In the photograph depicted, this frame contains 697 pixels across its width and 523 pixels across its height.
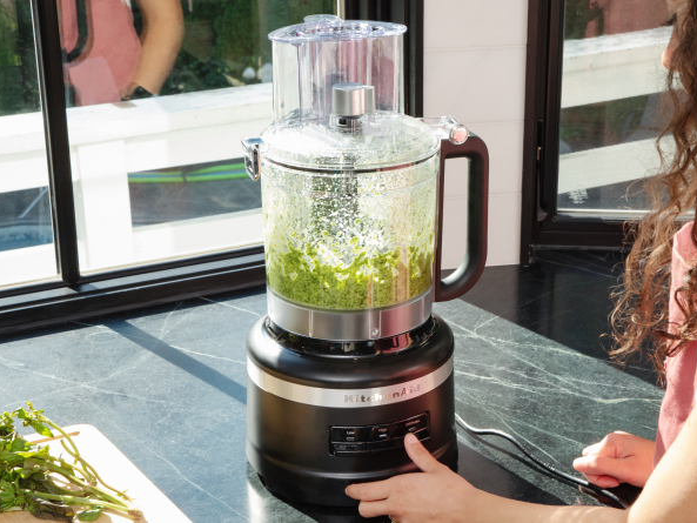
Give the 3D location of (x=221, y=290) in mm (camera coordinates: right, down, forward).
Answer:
(-239, 55, 1698)

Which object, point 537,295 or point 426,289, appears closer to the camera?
point 426,289

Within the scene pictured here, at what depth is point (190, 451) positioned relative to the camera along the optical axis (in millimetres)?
1169

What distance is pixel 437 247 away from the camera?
1057 millimetres

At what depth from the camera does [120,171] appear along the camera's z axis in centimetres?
171

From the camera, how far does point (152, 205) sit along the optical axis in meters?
1.75

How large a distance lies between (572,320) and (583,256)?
0.33m

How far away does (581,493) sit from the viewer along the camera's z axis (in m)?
1.07

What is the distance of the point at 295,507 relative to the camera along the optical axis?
105 centimetres

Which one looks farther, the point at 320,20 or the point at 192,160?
the point at 192,160

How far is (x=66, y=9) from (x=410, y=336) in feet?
3.00

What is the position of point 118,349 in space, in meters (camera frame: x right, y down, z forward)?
(-0.37, 0.14, 1.47)

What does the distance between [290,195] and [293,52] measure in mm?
163

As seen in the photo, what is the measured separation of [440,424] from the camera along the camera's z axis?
103 cm

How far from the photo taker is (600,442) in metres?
1.11

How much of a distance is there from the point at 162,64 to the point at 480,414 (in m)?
0.87

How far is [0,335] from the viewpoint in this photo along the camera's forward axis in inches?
60.3

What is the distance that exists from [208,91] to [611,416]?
37.4 inches

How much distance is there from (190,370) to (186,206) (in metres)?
0.48

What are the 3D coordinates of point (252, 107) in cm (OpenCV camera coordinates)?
(-19, -30, 175)

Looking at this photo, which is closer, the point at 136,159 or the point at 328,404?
the point at 328,404
